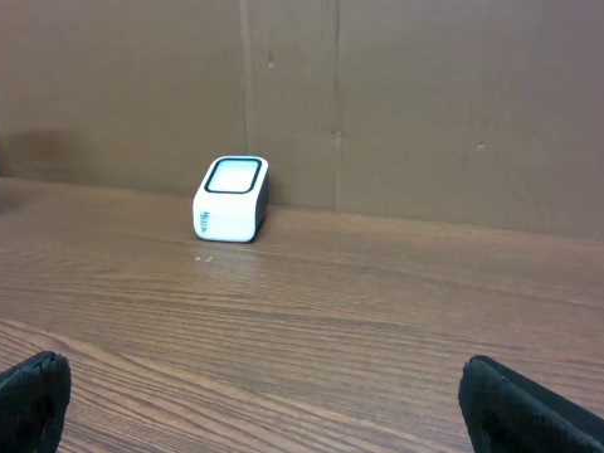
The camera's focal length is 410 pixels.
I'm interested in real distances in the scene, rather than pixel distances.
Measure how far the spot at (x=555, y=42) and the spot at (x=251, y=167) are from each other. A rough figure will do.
400 mm

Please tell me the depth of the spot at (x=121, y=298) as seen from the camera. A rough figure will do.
442 mm

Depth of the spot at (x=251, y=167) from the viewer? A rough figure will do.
594 mm

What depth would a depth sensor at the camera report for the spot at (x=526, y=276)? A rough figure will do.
481 mm

